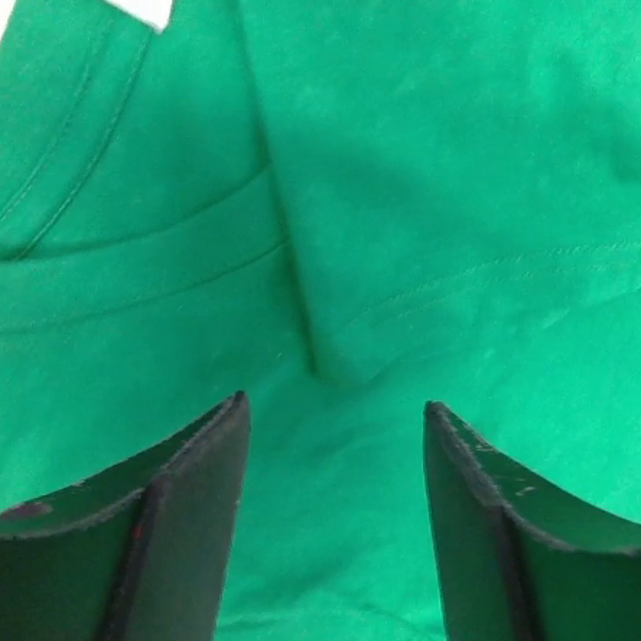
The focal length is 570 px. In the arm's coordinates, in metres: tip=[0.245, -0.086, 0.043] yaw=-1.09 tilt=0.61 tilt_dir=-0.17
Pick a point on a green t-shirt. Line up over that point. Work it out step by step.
Green t-shirt: at (527, 211)
Spot straight below the gripper: (299, 362)
Gap right in the picture ≈ 0.075 m
Gap up in the picture ≈ 0.043 m
Picture right, in the arm's axes = (cos(yaw), sin(yaw)) = (cos(-1.09), sin(-1.09)) = (0.462, -0.887)
Picture up, in the arm's axes = (-sin(yaw), cos(yaw)) = (0.887, 0.462)
Move = gap right · picture right + gap up · picture up = 0.075 · (0.462, -0.887) + 0.043 · (0.887, 0.462) = (0.073, -0.047) m
Goal = tip + move = (0.245, -0.086) + (0.073, -0.047) = (0.318, -0.133) m
Distance to move = √(0.073² + (-0.047)²) = 0.087 m
Lined up to begin with (within 0.02 m)? 0.087 ≥ 0.02, so no
